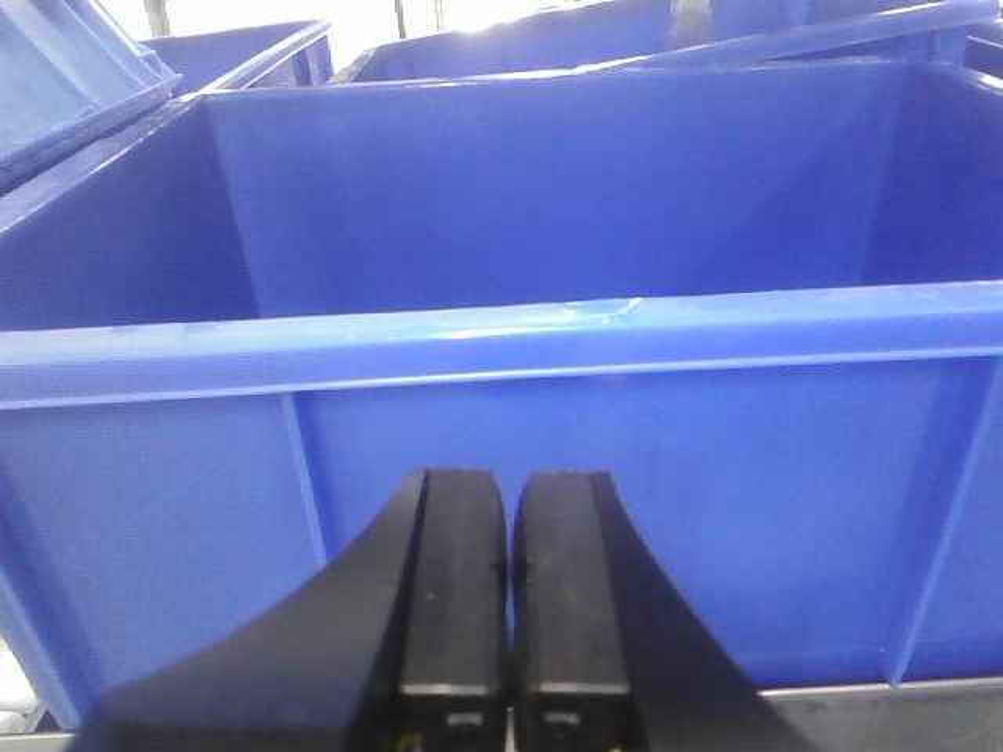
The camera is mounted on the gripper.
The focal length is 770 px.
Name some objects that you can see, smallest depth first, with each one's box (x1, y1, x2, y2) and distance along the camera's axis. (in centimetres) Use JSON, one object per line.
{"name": "blue plastic bin", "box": [0, 61, 1003, 725], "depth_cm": 20.4}
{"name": "blue plastic bin", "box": [0, 0, 177, 193], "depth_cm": 45.3}
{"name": "blue plastic bin", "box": [965, 22, 1003, 77], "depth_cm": 50.7}
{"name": "blue plastic bin", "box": [141, 20, 332, 94], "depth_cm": 79.7}

